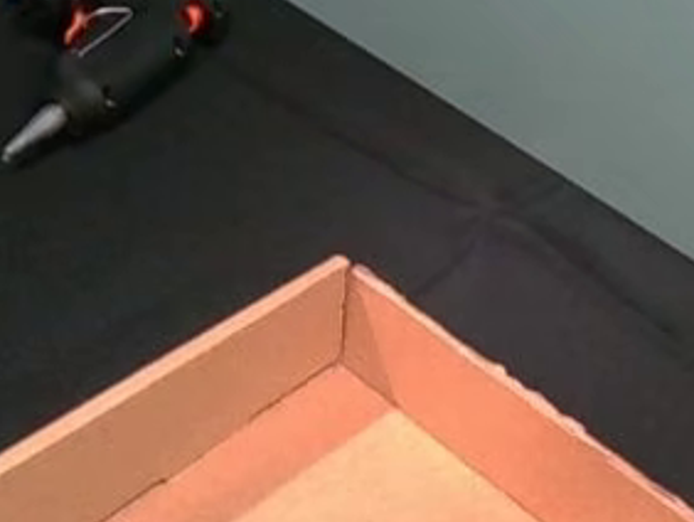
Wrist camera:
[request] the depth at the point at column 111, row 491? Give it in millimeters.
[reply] 245 mm
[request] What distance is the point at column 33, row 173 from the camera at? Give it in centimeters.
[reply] 35.1 cm
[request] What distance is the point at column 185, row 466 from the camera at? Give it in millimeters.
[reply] 263 mm
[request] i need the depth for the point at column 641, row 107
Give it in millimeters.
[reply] 664 mm
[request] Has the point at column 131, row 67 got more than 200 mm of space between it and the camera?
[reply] yes
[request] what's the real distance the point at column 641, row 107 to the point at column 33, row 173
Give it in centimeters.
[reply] 44.8 cm
